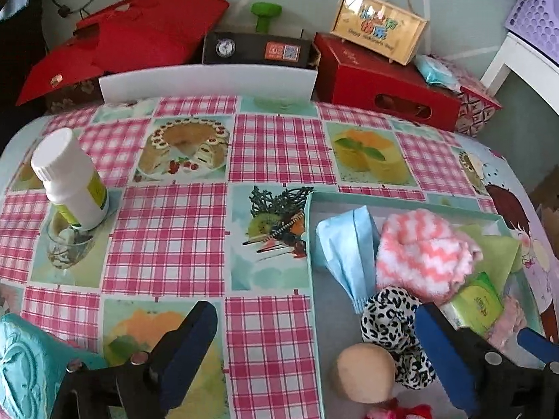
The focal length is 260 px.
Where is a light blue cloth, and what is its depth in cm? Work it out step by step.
Pixel: (349, 252)
Edges: (337, 215), (368, 299)
Span in pixels = √((368 − 337)² + (299 − 215)²) = 90 px
True span ≈ 7.0 cm
Distance = focal length × true span ÷ span in pixels = 260 × 7.0 ÷ 90 = 20.2 cm
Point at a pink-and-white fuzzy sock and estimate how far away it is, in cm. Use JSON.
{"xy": [421, 256], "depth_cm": 19.2}
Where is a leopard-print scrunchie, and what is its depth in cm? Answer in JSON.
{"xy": [395, 332], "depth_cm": 17.4}
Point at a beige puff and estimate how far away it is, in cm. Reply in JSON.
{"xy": [364, 372], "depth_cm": 16.2}
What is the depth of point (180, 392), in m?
0.068
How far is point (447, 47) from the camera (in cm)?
57.0
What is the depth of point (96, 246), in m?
0.191
